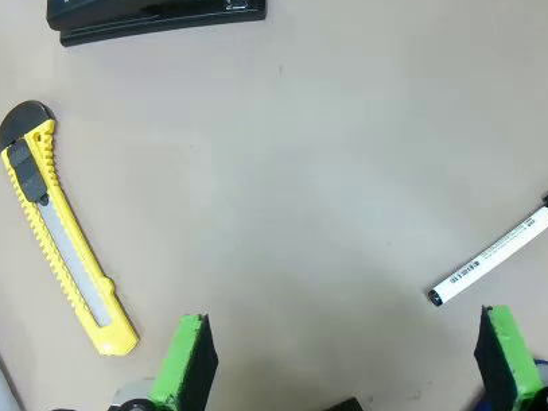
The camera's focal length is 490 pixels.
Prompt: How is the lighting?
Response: The lighting is fairly even, with a soft bright sheen on the table surface.

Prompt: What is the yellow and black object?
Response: It is a utility knife with a snap-off style body.

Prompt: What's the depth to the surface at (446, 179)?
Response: Around 25.7 centimeters.

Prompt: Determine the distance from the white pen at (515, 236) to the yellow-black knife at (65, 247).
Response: Around 25.0 centimeters.

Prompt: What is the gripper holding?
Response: Nothing; it's open and empty.

